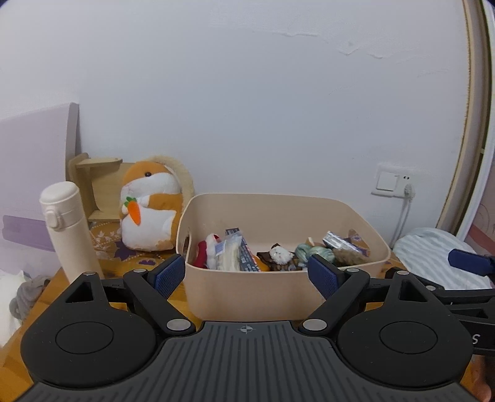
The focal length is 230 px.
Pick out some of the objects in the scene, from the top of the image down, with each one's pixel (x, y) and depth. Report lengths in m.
- small wooden shelf: [99, 180]; 0.478 m
- white wall socket: [390, 181]; 0.571 m
- orange white plush toy: [155, 191]; 0.376 m
- white thermos bottle: [61, 203]; 0.220 m
- beige plastic storage bin: [264, 220]; 0.442 m
- silver snack packet: [331, 240]; 0.334 m
- clear plastic bag: [227, 251]; 0.336 m
- gray cloth: [424, 252]; 0.457 m
- red white plush toy: [206, 258]; 0.359 m

